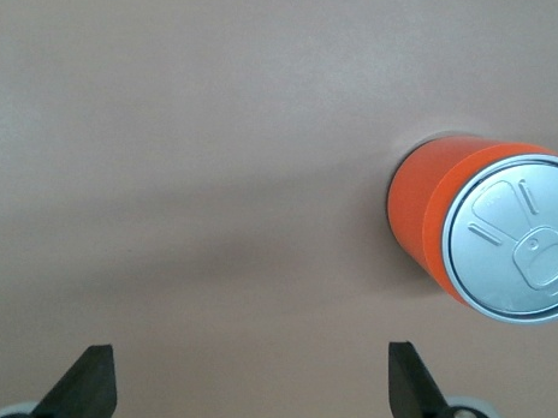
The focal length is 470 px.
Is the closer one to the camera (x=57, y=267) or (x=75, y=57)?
(x=75, y=57)

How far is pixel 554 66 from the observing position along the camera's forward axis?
1.942 ft

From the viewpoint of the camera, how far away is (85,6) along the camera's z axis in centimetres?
58.9

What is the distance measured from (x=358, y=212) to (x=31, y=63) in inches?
18.94

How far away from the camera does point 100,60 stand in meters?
0.603

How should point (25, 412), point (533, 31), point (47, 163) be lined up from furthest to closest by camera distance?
point (47, 163)
point (533, 31)
point (25, 412)

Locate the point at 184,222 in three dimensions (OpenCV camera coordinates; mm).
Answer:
(-130, 18, 646)

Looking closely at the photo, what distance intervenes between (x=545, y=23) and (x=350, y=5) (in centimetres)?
25.4

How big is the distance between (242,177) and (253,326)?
0.215 metres

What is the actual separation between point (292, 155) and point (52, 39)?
0.353m

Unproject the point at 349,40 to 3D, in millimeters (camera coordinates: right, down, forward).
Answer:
(91, -220, 591)

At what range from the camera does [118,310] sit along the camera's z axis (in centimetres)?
67.5

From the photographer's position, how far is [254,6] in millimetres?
585

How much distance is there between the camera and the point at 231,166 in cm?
62.9

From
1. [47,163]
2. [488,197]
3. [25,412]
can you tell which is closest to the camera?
[25,412]

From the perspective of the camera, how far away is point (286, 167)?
627mm

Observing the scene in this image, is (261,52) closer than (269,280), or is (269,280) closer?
(261,52)

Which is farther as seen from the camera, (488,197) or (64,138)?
(64,138)

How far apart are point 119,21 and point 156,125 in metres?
0.143

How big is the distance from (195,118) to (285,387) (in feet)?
1.338

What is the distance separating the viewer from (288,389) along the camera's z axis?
2.280ft

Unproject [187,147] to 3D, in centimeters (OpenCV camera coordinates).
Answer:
(-12.4, -8.4, 62.5)

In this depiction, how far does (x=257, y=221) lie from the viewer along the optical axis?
25.35 inches
